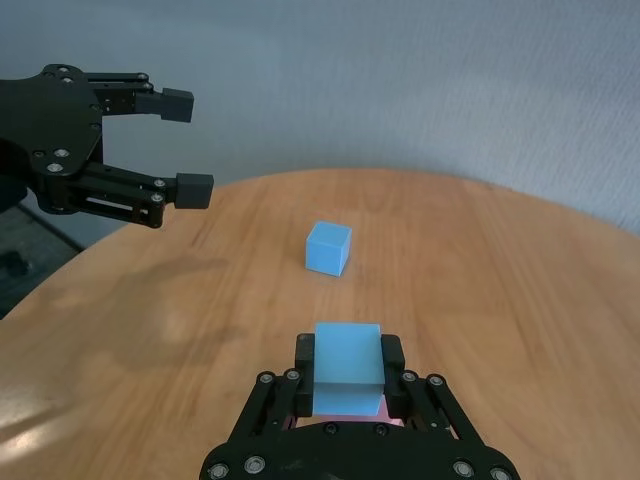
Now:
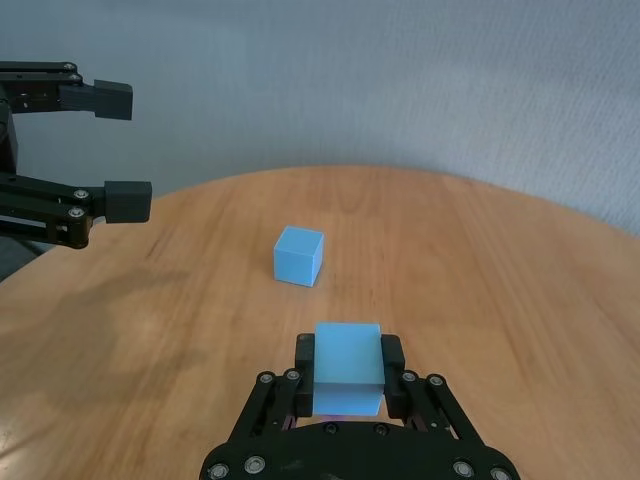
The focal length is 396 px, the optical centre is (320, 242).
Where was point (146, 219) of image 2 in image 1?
[206, 207]
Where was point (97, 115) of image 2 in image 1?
[163, 118]
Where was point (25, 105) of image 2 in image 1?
[107, 109]
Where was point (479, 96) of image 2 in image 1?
[500, 105]
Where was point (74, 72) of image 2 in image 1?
[146, 81]
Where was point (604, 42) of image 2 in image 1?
[622, 57]
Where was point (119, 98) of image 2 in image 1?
[182, 104]
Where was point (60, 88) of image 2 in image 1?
[135, 95]
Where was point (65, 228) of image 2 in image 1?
[145, 211]
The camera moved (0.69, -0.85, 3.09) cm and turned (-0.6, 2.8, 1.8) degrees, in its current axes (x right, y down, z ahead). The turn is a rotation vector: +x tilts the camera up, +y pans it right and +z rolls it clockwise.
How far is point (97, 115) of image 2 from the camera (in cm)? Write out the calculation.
In image 1: (163, 118)
Lens distortion: small
Without the rotation = (163, 118) rotated by (0.6, -2.8, -1.8) degrees = (136, 116)
Disparity in x = 136 - 97 = 39 px
Pixels from centre = 136 - 320 = -184 px
Depth = (focal length × move right - pixels from centre × move ahead) / disparity = (396 × 0.69 - (-184) × 3.09) / 39 = (273.24 - (-568.56)) / 39 = 841.8 / 39 = 21.6 cm
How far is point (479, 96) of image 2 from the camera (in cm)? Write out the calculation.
In image 1: (500, 105)
Lens distortion: small
Without the rotation = (500, 105) rotated by (0.6, -2.8, -1.8) degrees = (473, 98)
Disparity in x = 473 - 479 = -6 px, too small to triangulate
Estimated depth ≈ 41.7 cm
